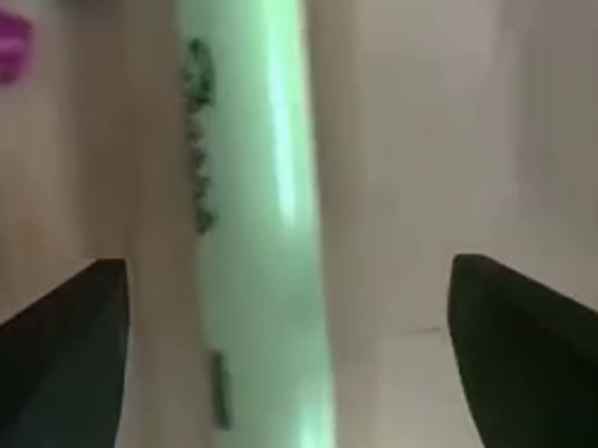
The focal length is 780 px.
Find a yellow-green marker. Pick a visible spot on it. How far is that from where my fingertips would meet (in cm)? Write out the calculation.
Where the fingertips would meet: at (299, 287), depth: about 10.9 cm
Yellow-green marker: at (247, 202), depth: about 10.3 cm
Forward = object depth - fingertip depth = 10.3 - 10.9 = -0.6 cm
Right of the fingertips: about -0.7 cm
Down from the fingertips: about -1.2 cm
Distance = sqrt(forward^2 + right^2 + down^2) = sqrt((-0.6)^2 + (-0.7)^2 + (-1.2)^2) = 1.5 cm
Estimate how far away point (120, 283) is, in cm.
9.7
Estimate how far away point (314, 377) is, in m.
0.107
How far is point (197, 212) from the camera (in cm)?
10.6
